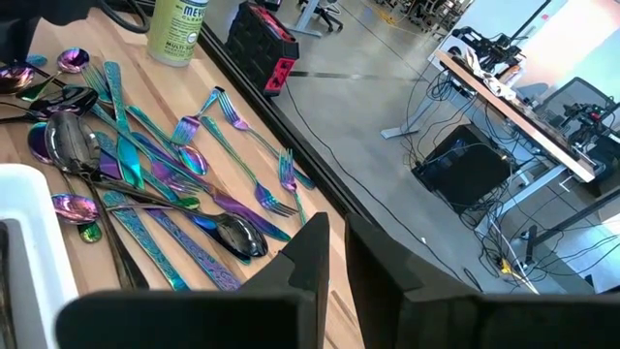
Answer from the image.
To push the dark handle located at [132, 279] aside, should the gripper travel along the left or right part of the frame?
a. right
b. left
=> b
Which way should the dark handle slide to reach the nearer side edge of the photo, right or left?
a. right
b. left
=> b
